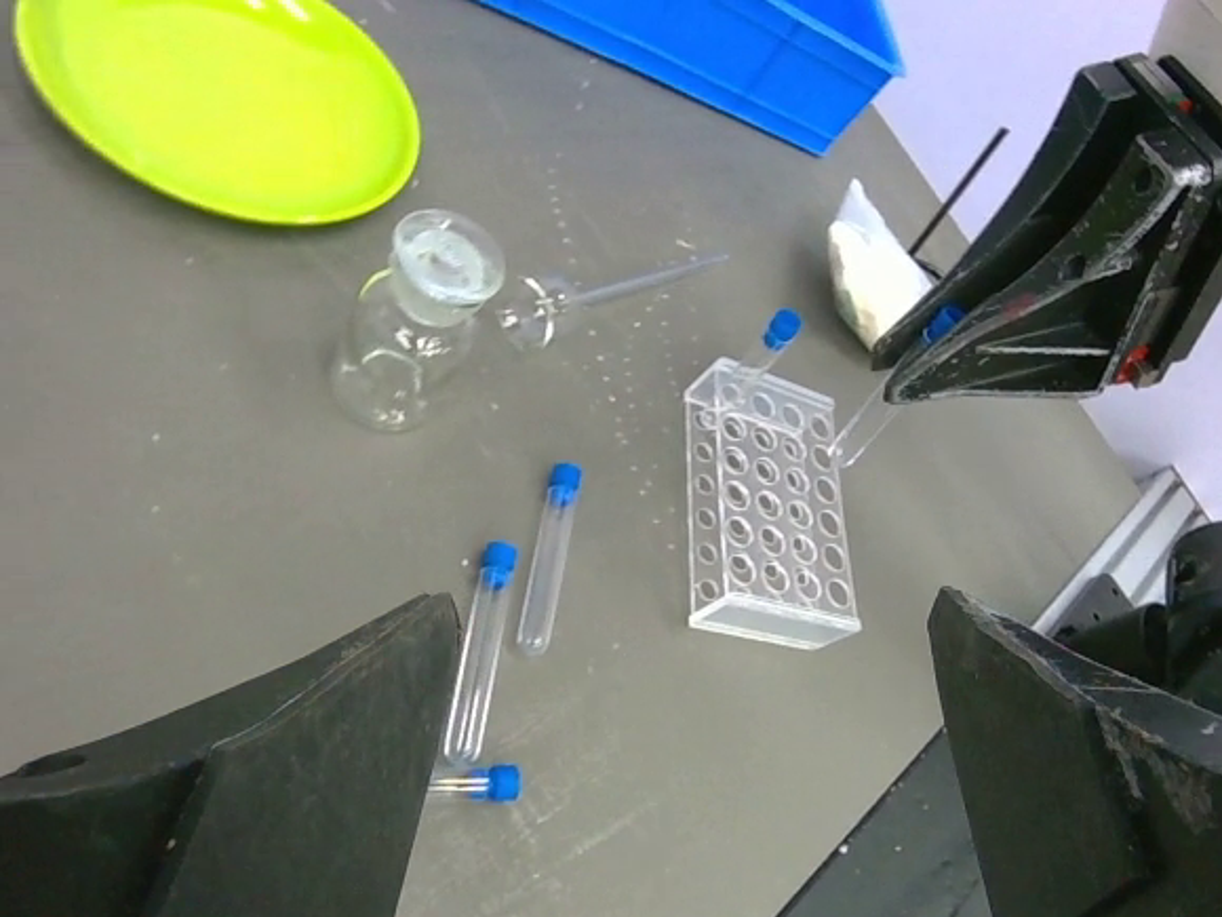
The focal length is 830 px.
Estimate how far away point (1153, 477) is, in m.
0.727
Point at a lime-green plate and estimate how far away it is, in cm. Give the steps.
Position in the image: (260, 110)
Opposite edges: (55, 112), (416, 112)
Apparent span = 416 - 55 = 361 px
Physical span ≈ 14.5 cm
Depth = focal length × physical span / apparent span = 830 × 14.5 / 361 = 33.3 cm
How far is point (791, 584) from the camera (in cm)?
37.8
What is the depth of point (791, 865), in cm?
35.5
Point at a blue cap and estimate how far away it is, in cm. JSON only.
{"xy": [784, 325], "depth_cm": 36.5}
